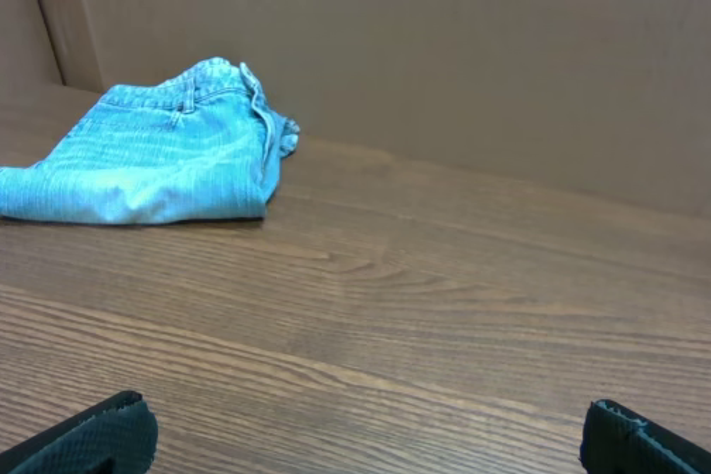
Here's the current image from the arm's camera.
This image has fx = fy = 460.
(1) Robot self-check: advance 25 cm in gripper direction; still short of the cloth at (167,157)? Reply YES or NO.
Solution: YES
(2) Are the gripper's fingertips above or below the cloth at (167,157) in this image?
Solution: below
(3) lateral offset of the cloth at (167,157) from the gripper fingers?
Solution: left by 8 in
